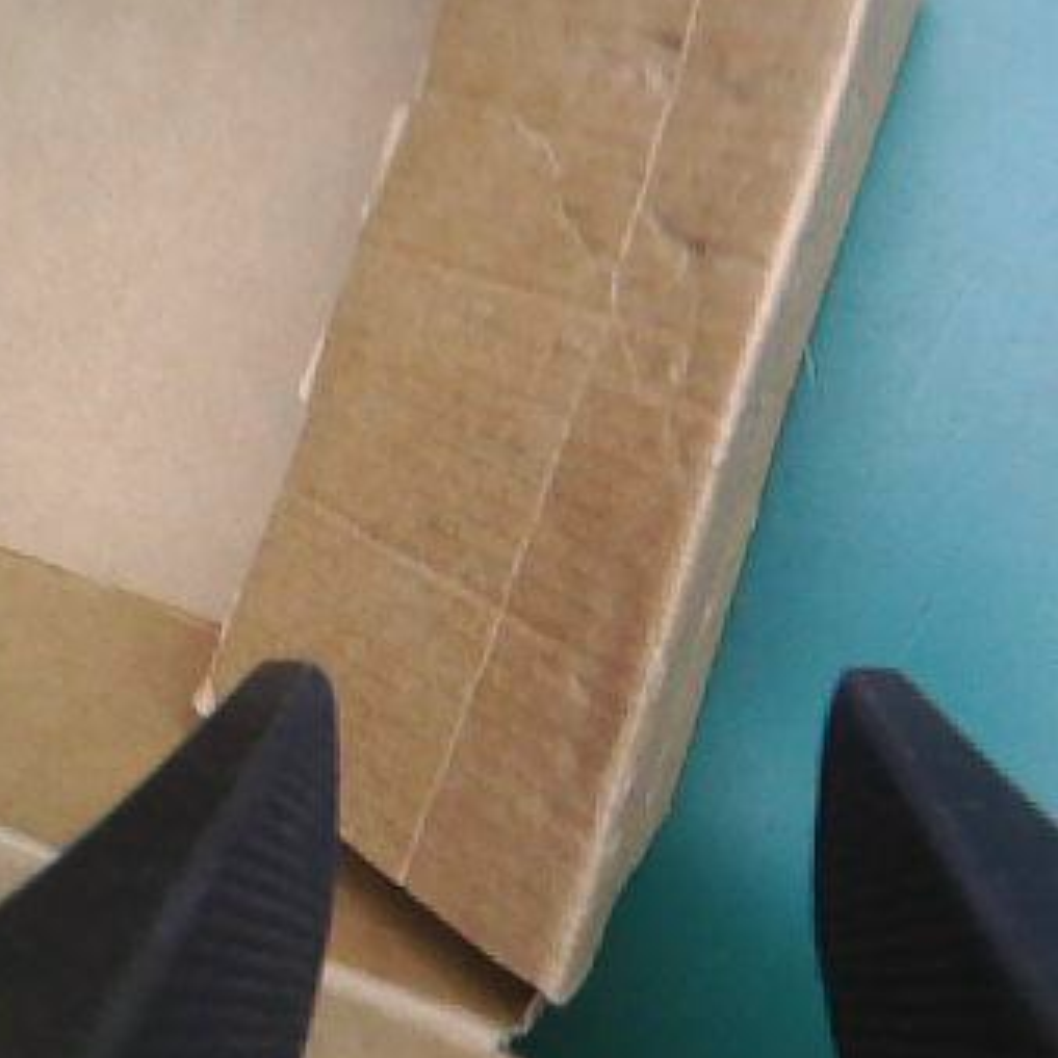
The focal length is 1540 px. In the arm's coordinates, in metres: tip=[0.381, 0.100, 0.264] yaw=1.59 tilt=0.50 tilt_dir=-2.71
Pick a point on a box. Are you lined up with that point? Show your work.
Box: at (210, 179)
Spot straight below the gripper: (762, 618)
Error right in the picture ≈ -0.119 m
Error up in the picture ≈ 0.090 m
Picture right, in the arm's axes = (cos(yaw), sin(yaw)) = (cos(1.59), sin(1.59)) = (-0.019, 1.000)
Picture up, in the arm's axes = (-sin(yaw), cos(yaw)) = (-1.000, -0.019)
Move = error right × picture right + error up × picture up = -0.119 × (-0.019, 1.000) + 0.090 × (-1.000, -0.019) = (-0.088, -0.121) m
Goal = tip + move = (0.381, 0.100) + (-0.088, -0.121) = (0.293, -0.021) m
Length of the move = √((-0.088)² + (-0.121)²) = 0.150 m
Lined up (within 0.02 m)? 0.150 ≥ 0.02, so no
